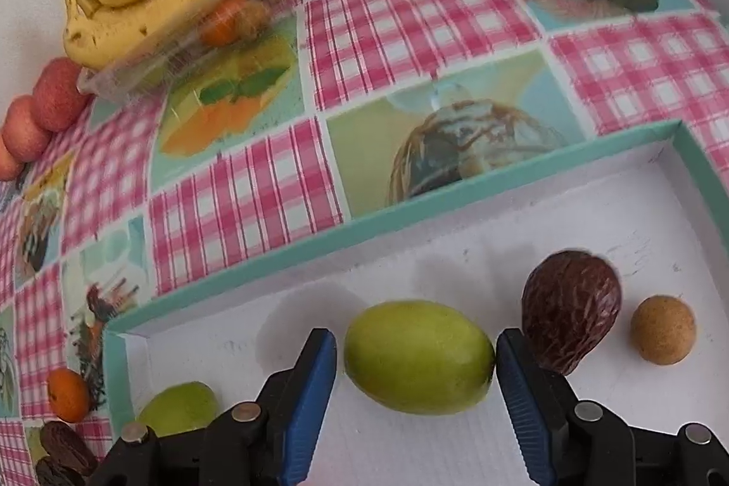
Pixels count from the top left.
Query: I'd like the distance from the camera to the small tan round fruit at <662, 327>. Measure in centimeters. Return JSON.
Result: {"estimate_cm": 11.2}
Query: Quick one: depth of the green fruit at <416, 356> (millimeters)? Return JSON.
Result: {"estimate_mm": 104}
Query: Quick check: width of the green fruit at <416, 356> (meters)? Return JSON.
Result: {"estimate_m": 0.045}
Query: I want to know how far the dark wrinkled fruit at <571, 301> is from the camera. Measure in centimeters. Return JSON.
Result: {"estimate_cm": 11.4}
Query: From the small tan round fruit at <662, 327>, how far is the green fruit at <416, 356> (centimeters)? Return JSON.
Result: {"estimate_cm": 8.6}
